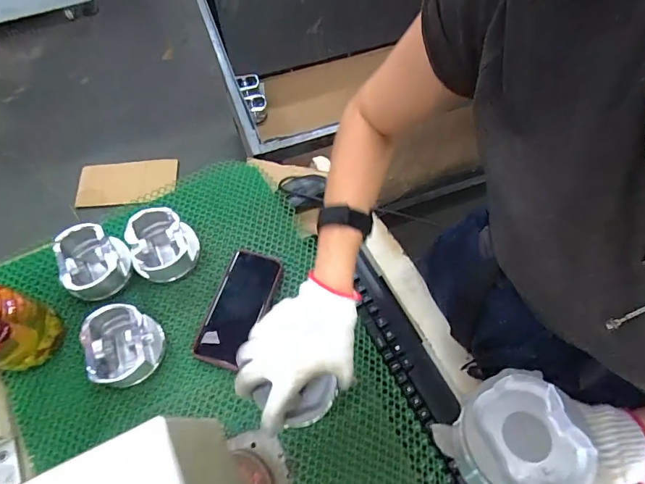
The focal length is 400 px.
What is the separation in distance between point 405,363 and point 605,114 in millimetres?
484

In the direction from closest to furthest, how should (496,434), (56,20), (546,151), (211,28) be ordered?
(546,151) < (496,434) < (211,28) < (56,20)

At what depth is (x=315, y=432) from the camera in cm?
50.4

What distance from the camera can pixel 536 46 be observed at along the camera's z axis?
0.23 metres

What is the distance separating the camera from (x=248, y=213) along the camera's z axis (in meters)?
0.65

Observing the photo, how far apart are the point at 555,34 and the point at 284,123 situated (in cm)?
142.8

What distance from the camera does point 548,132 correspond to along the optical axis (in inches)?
9.58

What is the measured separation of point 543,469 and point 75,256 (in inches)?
24.23

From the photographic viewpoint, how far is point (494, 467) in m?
0.30

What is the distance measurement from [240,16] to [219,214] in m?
1.03

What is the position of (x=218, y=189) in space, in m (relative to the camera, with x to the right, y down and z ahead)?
(-0.171, -0.086, 0.665)

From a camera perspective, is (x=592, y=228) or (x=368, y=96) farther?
(x=368, y=96)

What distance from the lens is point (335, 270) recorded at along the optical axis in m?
0.43

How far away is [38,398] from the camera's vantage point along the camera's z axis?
52.3 centimetres

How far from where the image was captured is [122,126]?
6.610ft

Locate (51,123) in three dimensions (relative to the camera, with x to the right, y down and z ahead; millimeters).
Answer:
(-1283, -558, 1895)

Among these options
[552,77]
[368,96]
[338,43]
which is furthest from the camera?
[338,43]

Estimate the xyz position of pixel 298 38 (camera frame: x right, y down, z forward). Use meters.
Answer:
(-0.093, -0.774, 1.540)

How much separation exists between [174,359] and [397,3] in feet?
4.89

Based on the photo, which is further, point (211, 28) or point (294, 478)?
point (211, 28)

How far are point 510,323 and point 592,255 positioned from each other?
194 millimetres

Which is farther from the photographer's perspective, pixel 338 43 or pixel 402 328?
pixel 338 43

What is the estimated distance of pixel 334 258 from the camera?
16.89 inches
